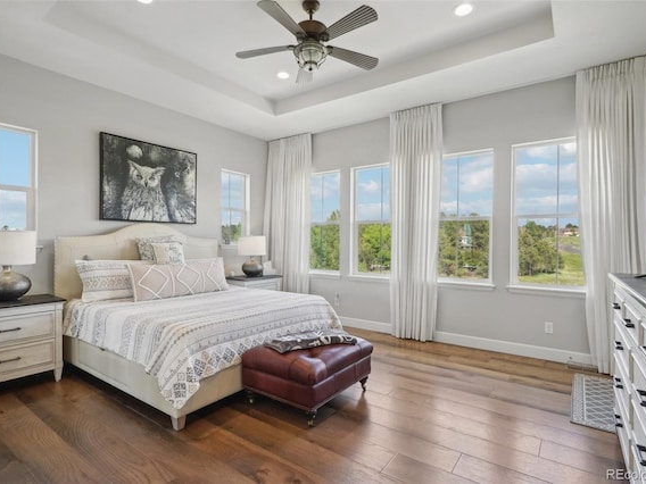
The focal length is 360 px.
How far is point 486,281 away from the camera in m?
4.24

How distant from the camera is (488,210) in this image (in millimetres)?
4258

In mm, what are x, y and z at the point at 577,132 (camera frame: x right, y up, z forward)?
(2486, 1076, 3595)

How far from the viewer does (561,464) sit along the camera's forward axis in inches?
80.0

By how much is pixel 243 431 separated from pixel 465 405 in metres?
1.65

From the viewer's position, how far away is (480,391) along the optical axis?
3.02 m

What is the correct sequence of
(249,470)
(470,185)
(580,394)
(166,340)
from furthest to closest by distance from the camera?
(470,185) → (580,394) → (166,340) → (249,470)

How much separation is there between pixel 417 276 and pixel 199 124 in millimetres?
3553

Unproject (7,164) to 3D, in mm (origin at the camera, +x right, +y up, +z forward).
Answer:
(-2944, 726, 3313)

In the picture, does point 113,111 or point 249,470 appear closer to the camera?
point 249,470

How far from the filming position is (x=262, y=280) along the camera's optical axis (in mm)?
5011

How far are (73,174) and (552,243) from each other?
509cm

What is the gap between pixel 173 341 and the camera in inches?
93.2

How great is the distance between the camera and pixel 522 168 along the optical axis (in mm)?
4053

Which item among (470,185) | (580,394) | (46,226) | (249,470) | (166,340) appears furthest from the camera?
(470,185)

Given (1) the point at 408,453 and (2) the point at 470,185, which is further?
(2) the point at 470,185

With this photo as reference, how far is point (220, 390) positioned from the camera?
2.55 meters

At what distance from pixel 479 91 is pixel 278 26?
2314 millimetres

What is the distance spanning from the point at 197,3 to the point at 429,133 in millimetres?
2845

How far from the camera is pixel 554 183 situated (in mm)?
3901

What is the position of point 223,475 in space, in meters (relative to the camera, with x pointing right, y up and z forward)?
(-0.53, -1.23, 1.89)

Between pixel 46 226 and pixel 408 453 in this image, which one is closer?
pixel 408 453

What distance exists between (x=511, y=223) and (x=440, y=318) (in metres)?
1.38
